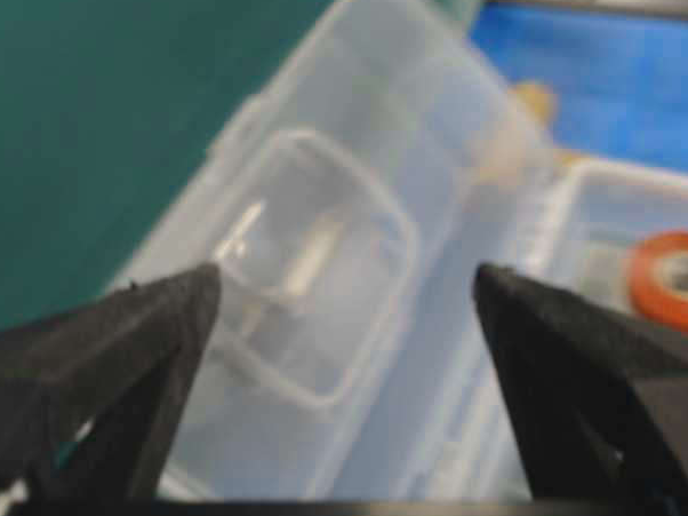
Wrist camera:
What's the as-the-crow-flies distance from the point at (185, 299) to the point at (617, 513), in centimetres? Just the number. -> 8.5
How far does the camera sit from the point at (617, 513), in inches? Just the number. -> 3.7
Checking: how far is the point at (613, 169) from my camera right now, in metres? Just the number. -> 0.464
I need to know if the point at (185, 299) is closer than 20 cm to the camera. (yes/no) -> Yes.
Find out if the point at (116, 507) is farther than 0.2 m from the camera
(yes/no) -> No.
